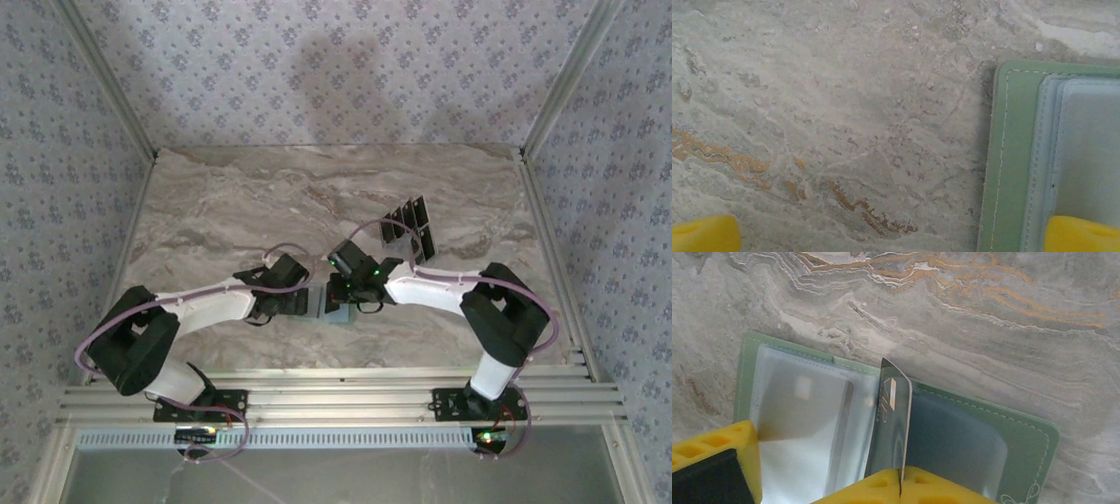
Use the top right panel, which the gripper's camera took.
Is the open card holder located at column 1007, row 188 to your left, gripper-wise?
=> no
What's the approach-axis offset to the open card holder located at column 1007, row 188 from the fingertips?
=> 0.006 meters
